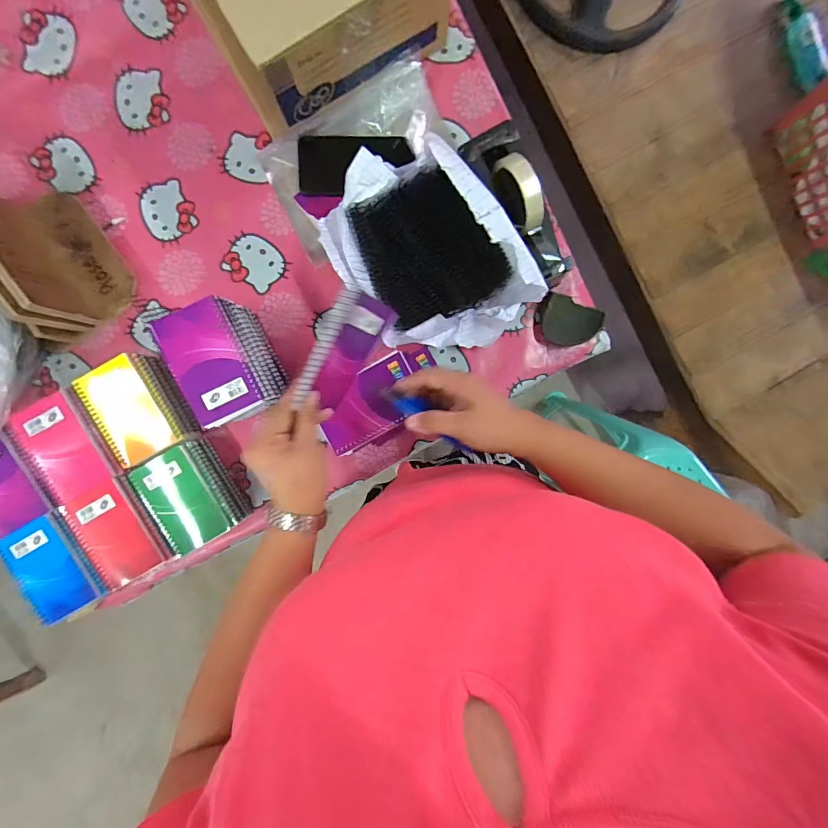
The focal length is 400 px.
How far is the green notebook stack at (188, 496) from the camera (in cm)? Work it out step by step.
Opposite edges: (164, 451), (217, 537)
Real size ≈ 14.4 cm
Apparent size = √((217 - 164)² + (537 - 451)²) = 101 px
Depth = focal length · real size / apparent size = 400 · 14.4 / 101 = 57.0 cm
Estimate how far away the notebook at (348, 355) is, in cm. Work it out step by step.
Opposite edges: (367, 295), (295, 406)
Real size ≈ 13.5 cm
Apparent size = √((367 - 295)² + (406 - 295)²) = 132 px
Depth = focal length · real size / apparent size = 400 · 13.5 / 132 = 40.9 cm
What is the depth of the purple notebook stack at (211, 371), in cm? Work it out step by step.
Opposite edges: (192, 303), (249, 416)
Real size ≈ 16.5 cm
Apparent size = √((249 - 192)² + (416 - 303)²) = 127 px
Depth = focal length · real size / apparent size = 400 · 16.5 / 127 = 52.0 cm
